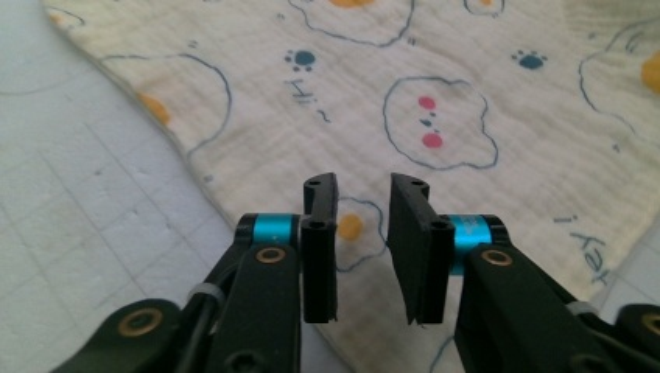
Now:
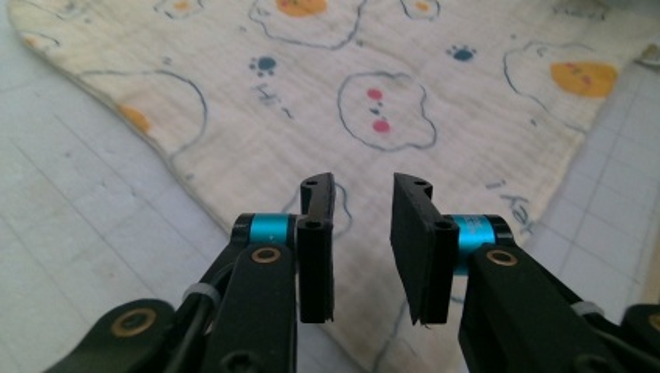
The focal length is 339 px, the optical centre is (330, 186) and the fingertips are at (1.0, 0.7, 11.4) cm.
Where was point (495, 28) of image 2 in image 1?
[568, 30]
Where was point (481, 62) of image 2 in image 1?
[553, 73]
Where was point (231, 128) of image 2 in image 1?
[257, 125]
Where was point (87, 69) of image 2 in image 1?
[110, 53]
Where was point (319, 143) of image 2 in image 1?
[358, 154]
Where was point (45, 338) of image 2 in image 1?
out of view
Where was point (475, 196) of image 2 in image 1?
[541, 230]
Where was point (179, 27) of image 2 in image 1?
[211, 10]
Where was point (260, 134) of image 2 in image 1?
[290, 136]
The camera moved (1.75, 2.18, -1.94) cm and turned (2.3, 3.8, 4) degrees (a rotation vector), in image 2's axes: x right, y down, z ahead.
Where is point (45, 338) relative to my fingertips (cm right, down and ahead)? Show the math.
In image 1: out of view, so can't triangulate
Depth by eye ≈ 10.9 cm
Right of the camera = (x − centre x) × depth ÷ focal length = (45 − 330) × 10.9 ÷ 339 = -9.2 cm
Down from the camera = (y − centre y) × depth ÷ focal length = (338 − 186) × 10.9 ÷ 339 = 4.9 cm
From the fingertips = (right, down, depth) − fingertips = (-9.2, 4.9, 10.9) − (1.0, 0.7, 11.4) = (-10.2, 4.2, -0.5) cm
Between the fingers? no
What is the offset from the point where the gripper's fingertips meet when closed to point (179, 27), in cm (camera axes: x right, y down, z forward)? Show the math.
In image 1: (211, 10)
Lens distortion: small
Corrected for the turn = (211, 10) rotated by (-2.3, -3.8, -4) degrees = (176, 32)
Parallax in y = 32 − 27 = 5 px, too small to triangulate
Depth by eye ≈ 20.2 cm
Right of the camera ≈ -9.1 cm
Down from the camera ≈ -9.6 cm
From the fingertips = (right, down, depth) − fingertips = (-9.1, -9.6, 20.2) − (1.0, 0.7, 11.4) = (-10.1, -10.3, 8.8) cm
Between the fingers? no
